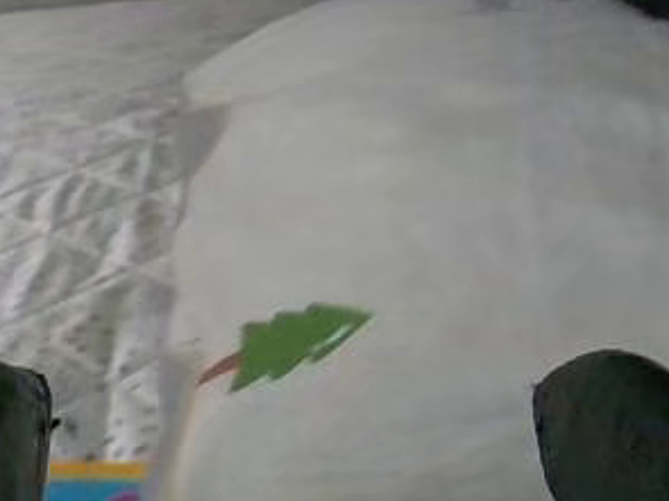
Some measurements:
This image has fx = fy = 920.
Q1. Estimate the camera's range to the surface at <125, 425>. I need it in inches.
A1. 18.8 inches from the camera.

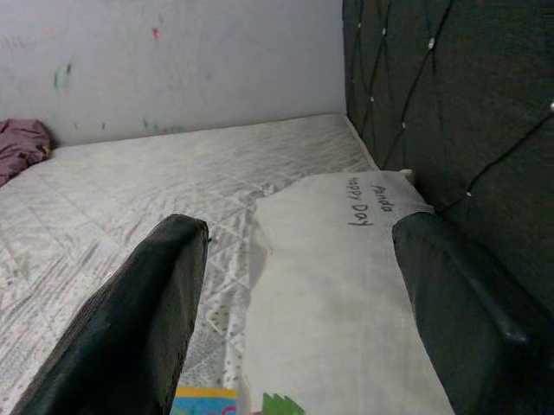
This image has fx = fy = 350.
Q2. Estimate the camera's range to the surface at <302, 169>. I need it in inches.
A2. 40.6 inches from the camera.

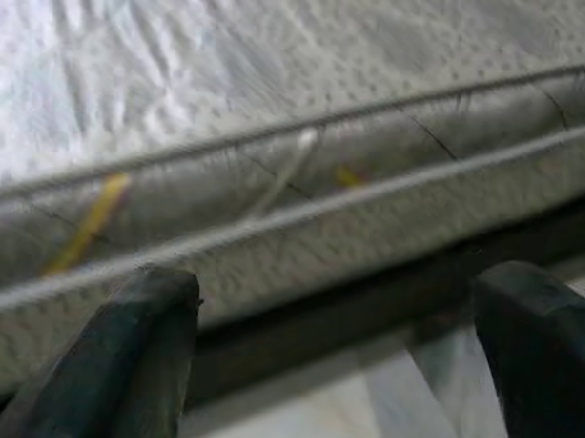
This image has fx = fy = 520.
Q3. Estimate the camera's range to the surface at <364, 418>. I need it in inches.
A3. 27.8 inches from the camera.

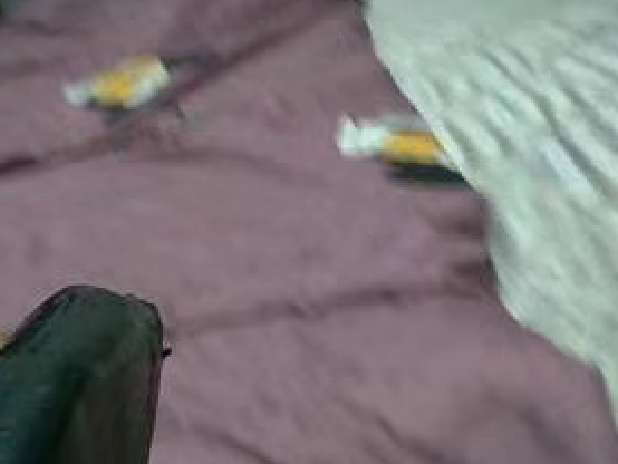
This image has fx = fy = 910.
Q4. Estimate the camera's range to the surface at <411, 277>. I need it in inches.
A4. 15.4 inches from the camera.

